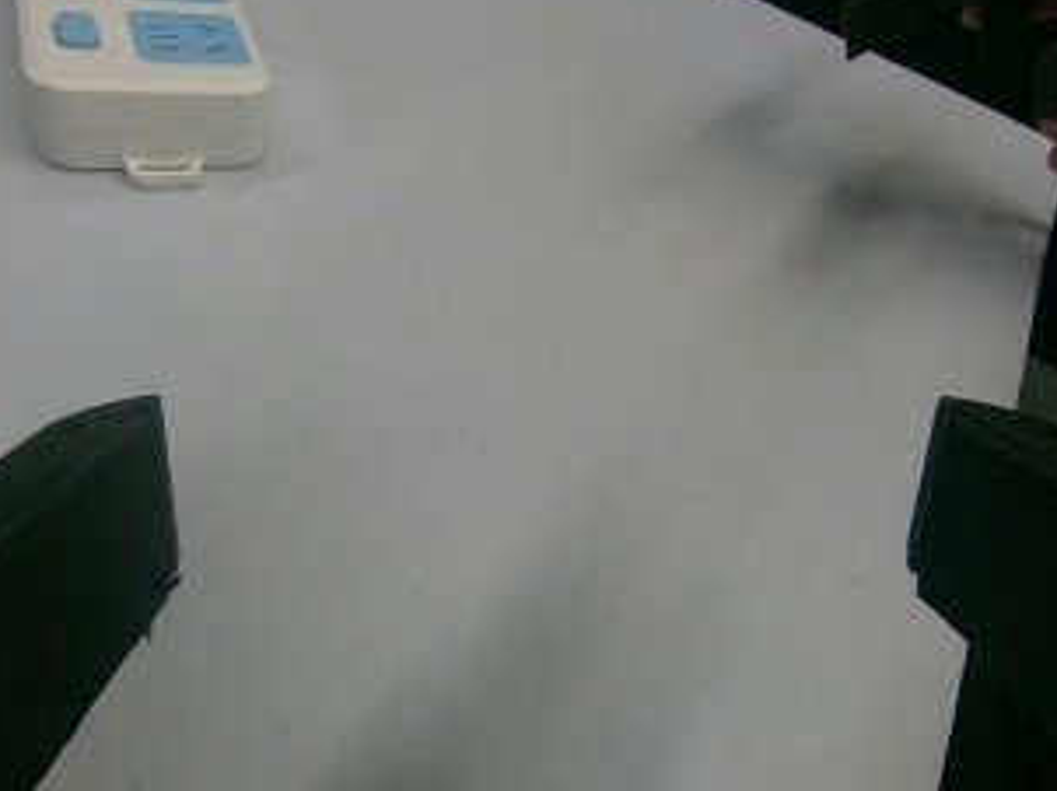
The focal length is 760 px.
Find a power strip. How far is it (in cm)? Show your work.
Location: (141, 54)
Opposite edges: (22, 70), (267, 70)
Size in the image = 267 - 22 = 245 px
Actual size ~ 6.9 cm
Distance = focal length * actual size / size in the image = 760 * 6.9 / 245 = 21.4 cm
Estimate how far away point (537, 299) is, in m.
0.247
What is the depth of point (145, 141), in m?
0.231
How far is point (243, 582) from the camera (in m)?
0.158
